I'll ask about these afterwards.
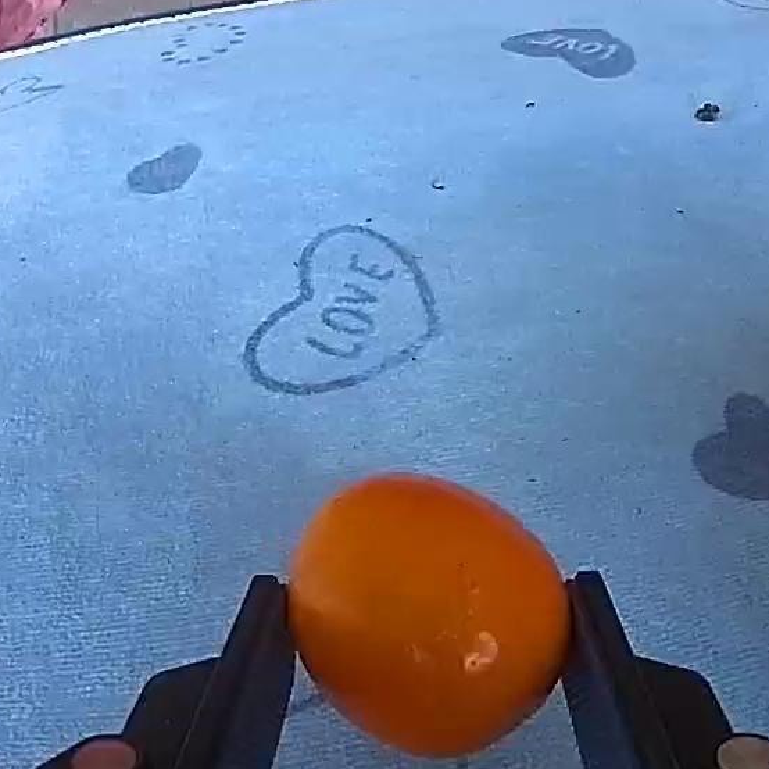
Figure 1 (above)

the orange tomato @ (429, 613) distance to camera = 10.4 cm
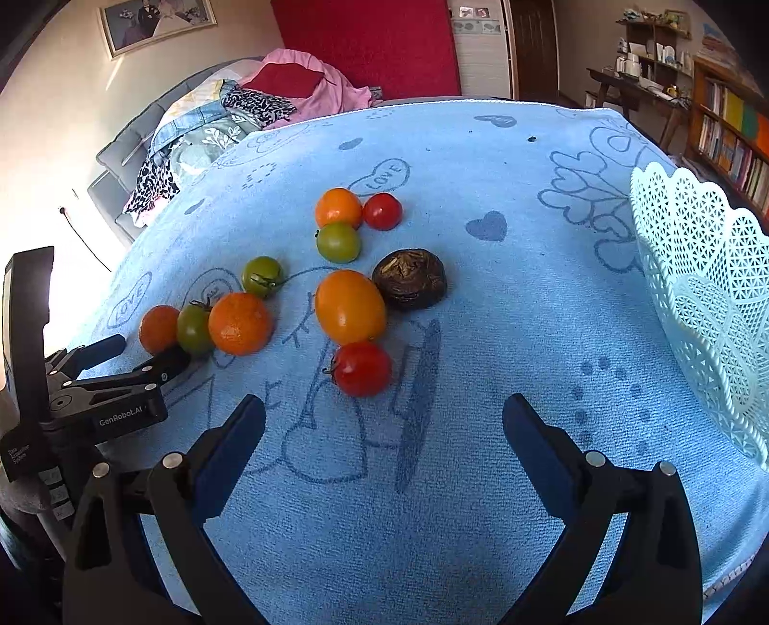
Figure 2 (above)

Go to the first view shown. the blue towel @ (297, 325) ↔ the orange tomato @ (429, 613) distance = 16.5 cm
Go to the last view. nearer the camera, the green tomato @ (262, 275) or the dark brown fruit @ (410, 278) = the dark brown fruit
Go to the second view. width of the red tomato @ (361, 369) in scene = 2.8 cm
